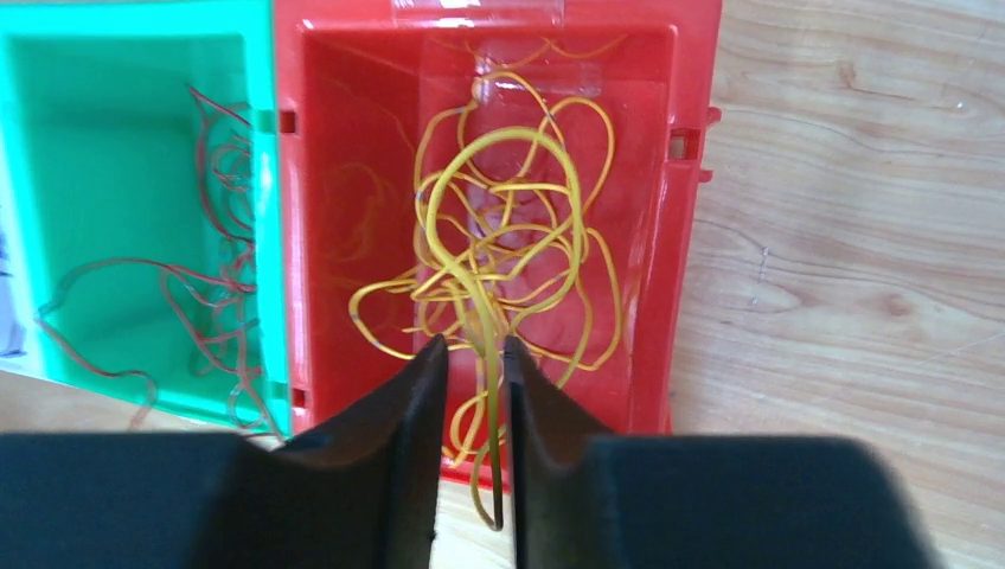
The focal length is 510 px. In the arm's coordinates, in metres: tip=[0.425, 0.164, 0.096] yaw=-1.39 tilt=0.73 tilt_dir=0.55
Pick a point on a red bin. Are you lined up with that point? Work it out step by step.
Red bin: pixel (382, 59)
Spot straight below the gripper: (536, 294)
Offset right in the picture ≈ -0.046 m
Offset up in the picture ≈ 0.089 m
Picture right, in the arm's axes = (cos(yaw), sin(yaw)) = (cos(-1.39), sin(-1.39)) = (0.180, -0.984)
Picture up, in the arm's axes = (-sin(yaw), cos(yaw)) = (0.984, 0.180)
Move = offset right × picture right + offset up × picture up = -0.046 × (0.180, -0.984) + 0.089 × (0.984, 0.180) = (0.079, 0.061) m
Goal = tip + move = (0.425, 0.164) + (0.079, 0.061) = (0.504, 0.225) m
Length of the move = √(0.079² + 0.061²) = 0.100 m
Lined up (within 0.02 m)? 0.100 ≥ 0.02, so no
